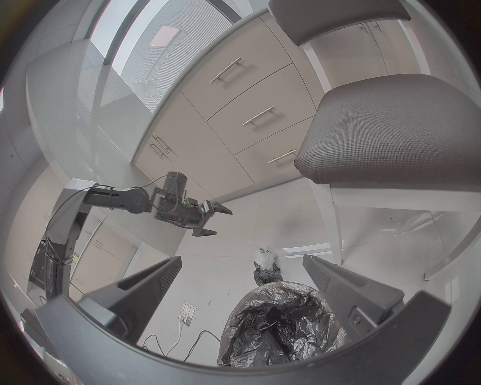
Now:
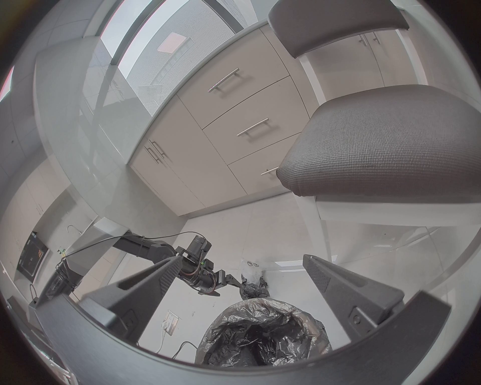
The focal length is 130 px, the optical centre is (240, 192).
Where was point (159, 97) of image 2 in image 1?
[157, 92]
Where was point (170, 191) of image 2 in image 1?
hidden
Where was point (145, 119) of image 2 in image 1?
[145, 115]
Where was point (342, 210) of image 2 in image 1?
[354, 196]
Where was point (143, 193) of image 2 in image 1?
[150, 189]
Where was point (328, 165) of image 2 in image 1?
[345, 156]
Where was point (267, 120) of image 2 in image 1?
[272, 109]
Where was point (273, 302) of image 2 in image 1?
[291, 285]
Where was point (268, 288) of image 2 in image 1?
[281, 273]
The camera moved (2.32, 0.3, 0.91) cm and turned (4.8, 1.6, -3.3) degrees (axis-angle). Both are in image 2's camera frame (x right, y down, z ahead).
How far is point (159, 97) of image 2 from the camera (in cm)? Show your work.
Same point in image 1: (157, 92)
Lens distortion: too large to triangulate
Depth ≈ 97.4 cm
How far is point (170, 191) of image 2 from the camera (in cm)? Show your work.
Same point in image 1: hidden, so can't triangulate
Depth ≈ 96.0 cm
